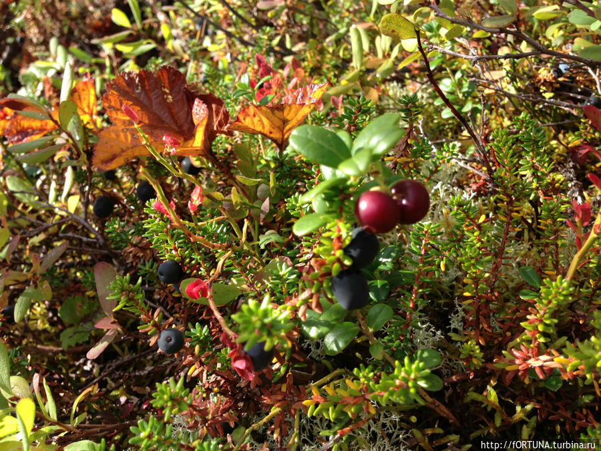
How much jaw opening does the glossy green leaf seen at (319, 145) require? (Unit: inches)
0.3 inches
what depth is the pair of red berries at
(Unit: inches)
4.5 inches
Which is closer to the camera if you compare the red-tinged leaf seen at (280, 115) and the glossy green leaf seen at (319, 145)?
The glossy green leaf
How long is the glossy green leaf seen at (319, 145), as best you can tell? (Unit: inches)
0.4 inches
